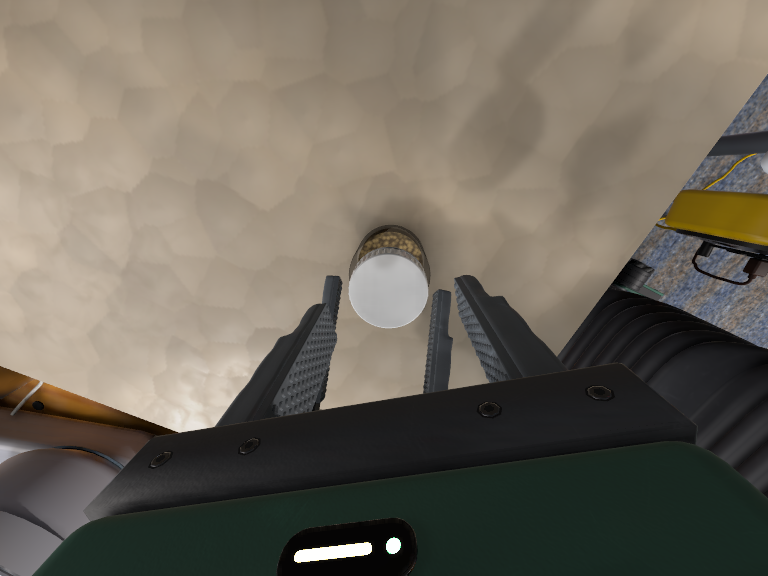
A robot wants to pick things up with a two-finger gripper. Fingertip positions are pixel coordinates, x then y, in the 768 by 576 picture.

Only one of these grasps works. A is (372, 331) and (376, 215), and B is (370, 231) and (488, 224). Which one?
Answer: A

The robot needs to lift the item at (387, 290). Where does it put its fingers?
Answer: [[339, 273], [438, 281]]

